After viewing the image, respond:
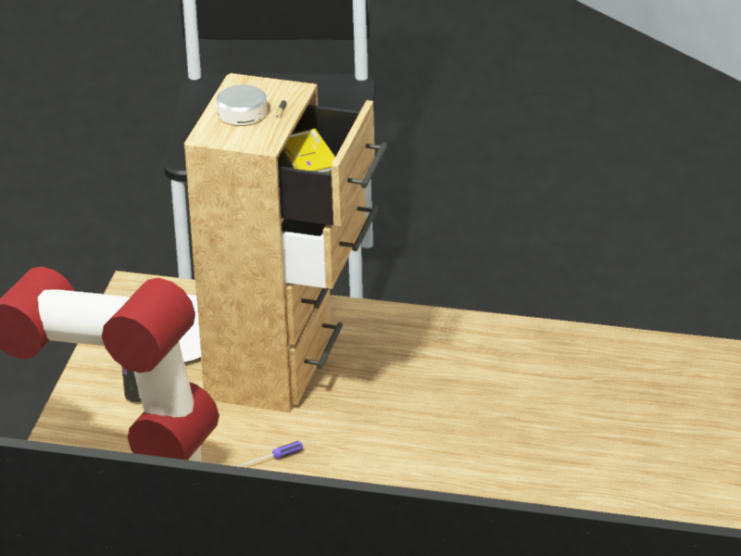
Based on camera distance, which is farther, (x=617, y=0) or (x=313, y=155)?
(x=617, y=0)

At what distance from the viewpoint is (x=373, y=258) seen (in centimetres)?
657.8

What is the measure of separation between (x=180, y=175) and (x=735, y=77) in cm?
178.5

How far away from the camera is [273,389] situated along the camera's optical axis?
16.152 feet

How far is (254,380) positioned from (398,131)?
219.6cm

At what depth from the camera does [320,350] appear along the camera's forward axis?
5.050 metres

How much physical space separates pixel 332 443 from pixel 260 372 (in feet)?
0.588

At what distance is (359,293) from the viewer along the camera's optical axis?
6.225 metres

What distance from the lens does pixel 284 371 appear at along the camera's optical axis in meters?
4.892

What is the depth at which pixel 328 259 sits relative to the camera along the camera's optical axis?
4742 mm

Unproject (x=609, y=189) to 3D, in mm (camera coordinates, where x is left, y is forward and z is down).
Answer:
(-579, 6790, -214)

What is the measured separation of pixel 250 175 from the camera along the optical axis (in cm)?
467.2

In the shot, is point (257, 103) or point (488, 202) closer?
point (257, 103)

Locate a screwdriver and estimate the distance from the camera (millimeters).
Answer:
(282, 451), 4829 millimeters

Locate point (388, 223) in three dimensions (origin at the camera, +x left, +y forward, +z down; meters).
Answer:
(-0.043, 6.694, -0.129)

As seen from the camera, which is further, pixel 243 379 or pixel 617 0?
pixel 617 0

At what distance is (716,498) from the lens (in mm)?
4722

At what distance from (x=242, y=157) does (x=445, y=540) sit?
0.819 m
